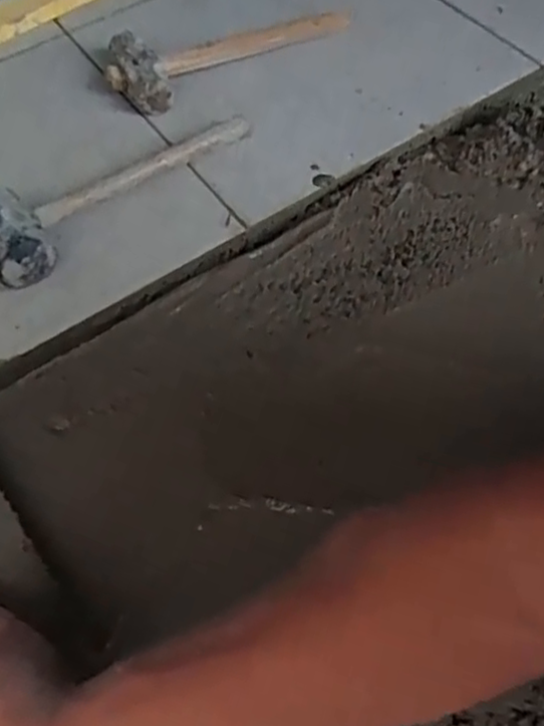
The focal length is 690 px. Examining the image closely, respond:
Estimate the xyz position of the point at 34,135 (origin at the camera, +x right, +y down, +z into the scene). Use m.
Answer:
(-0.259, -0.249, 0.744)

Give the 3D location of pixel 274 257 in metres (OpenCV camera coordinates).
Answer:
(0.003, -0.098, 0.630)

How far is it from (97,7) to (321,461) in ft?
2.171

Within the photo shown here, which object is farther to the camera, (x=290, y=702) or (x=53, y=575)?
(x=53, y=575)

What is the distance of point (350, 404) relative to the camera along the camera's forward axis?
0.540 metres

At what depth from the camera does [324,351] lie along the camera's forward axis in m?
0.572

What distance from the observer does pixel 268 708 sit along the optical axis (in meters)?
0.313

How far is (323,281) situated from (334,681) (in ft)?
1.227

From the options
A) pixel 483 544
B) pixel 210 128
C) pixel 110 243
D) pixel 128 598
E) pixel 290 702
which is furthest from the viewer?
pixel 210 128

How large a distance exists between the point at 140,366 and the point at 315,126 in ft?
1.081

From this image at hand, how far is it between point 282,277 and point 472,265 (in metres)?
0.169

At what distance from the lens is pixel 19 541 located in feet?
1.609

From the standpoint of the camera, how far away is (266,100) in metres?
0.723

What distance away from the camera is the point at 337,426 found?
1.747 feet

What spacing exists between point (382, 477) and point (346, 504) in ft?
0.109

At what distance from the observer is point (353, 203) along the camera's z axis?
65.4cm

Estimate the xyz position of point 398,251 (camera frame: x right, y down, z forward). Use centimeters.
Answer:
(11.6, -10.2, 61.8)

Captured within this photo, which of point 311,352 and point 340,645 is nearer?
point 340,645

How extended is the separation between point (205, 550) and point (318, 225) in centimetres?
31.4

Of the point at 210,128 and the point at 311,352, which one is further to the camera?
the point at 210,128

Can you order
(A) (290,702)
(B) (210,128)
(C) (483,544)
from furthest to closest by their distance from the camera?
(B) (210,128)
(A) (290,702)
(C) (483,544)

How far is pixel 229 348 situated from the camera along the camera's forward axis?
58.8 centimetres

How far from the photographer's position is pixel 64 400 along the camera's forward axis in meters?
0.570
